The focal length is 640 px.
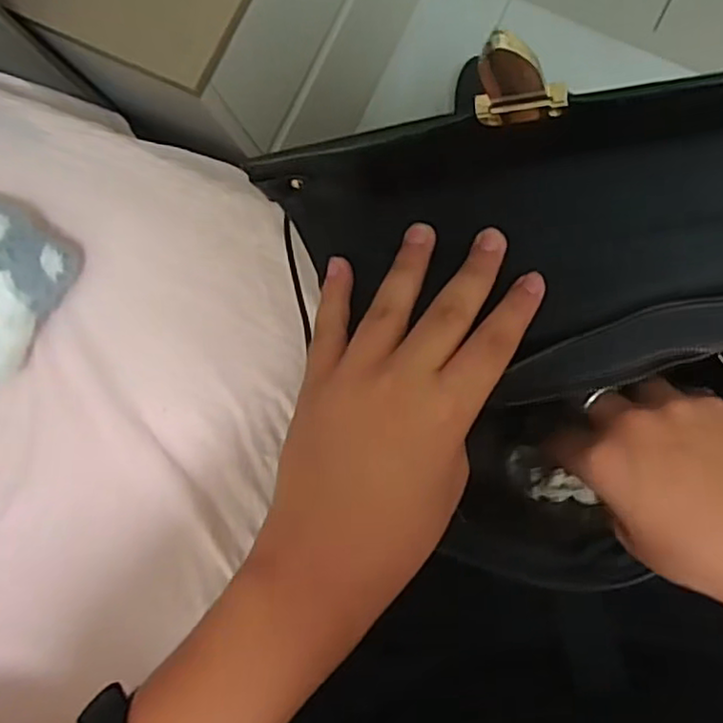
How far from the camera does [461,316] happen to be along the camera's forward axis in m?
0.275

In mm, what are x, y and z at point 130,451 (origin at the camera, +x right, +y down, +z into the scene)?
(-174, 70, 539)

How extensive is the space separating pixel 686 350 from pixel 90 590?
464 millimetres

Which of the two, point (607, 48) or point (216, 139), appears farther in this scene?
point (607, 48)

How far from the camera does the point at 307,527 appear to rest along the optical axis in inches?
10.11

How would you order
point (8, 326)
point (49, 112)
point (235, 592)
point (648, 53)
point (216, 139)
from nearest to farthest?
point (235, 592) → point (8, 326) → point (49, 112) → point (216, 139) → point (648, 53)

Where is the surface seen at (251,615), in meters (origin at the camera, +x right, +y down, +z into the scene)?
(-0.039, 0.096, 0.255)

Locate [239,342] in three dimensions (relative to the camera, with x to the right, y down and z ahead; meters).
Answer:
(-0.096, -0.016, 0.558)

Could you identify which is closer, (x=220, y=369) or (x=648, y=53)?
(x=220, y=369)

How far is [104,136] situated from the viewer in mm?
587

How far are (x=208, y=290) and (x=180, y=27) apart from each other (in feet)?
1.112

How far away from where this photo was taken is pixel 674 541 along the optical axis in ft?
0.870

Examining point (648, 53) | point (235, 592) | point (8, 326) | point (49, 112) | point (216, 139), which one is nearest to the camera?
point (235, 592)

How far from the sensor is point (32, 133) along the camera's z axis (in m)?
0.585

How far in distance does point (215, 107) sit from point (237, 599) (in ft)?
1.831

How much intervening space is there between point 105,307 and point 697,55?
0.937m

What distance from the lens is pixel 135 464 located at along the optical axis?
0.538 meters

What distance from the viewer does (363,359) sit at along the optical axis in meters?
0.269

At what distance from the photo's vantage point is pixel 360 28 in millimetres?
973

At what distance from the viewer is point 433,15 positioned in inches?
41.59

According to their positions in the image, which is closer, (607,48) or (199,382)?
(199,382)

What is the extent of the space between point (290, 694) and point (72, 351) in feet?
1.227

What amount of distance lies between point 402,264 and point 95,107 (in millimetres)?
581
